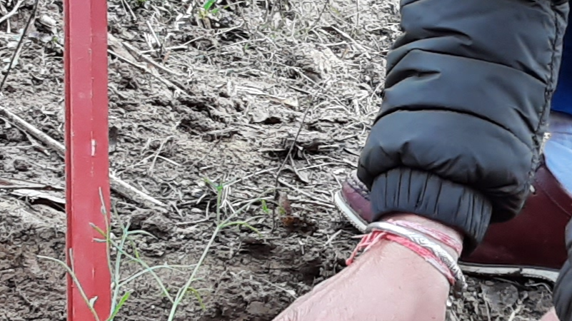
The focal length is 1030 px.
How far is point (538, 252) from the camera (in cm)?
63.3
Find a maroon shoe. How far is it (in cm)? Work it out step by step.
Position in the image: (503, 237)
Edge pixels: (341, 212), (560, 237)
Size in pixels = sqrt((560 - 341)**2 + (237 - 212)**2) = 220 px
True size ~ 13.5 cm
Depth = focal length * true size / size in pixels = 1030 * 13.5 / 220 = 63.2 cm
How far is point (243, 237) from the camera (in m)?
0.632
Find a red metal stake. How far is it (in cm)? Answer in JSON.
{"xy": [86, 130], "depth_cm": 44.0}
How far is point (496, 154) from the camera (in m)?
0.515
